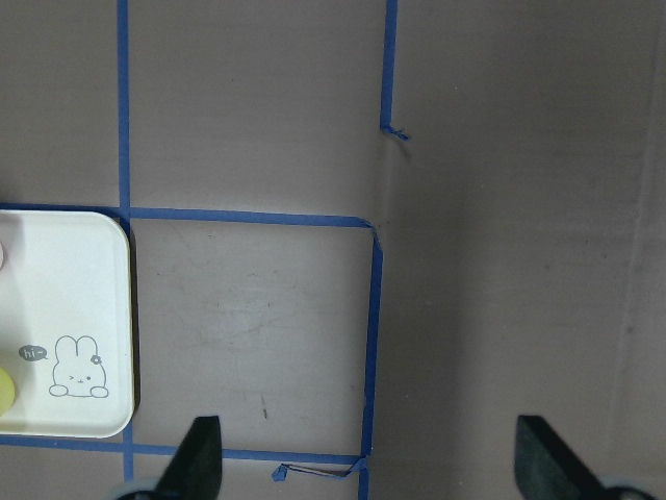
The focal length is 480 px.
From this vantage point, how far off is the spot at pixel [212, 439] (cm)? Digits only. 13
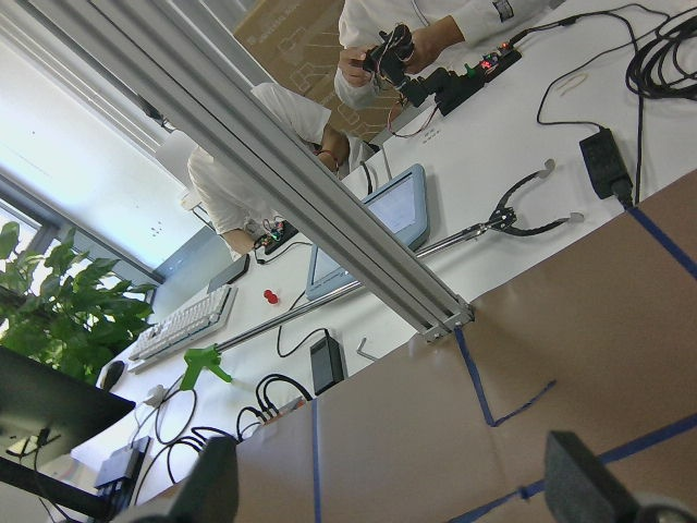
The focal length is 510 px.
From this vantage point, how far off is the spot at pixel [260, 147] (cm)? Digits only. 45
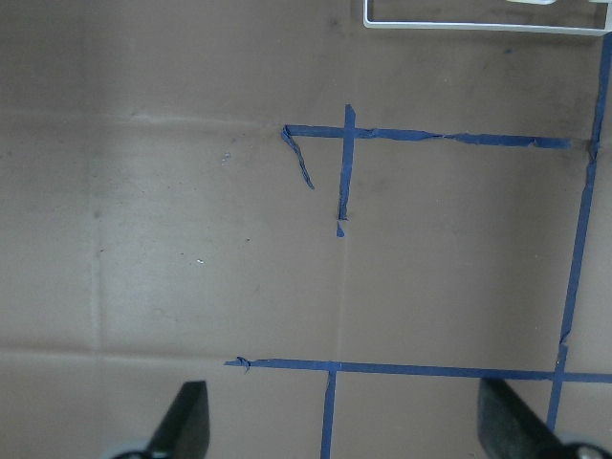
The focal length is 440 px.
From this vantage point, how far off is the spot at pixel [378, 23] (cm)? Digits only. 41
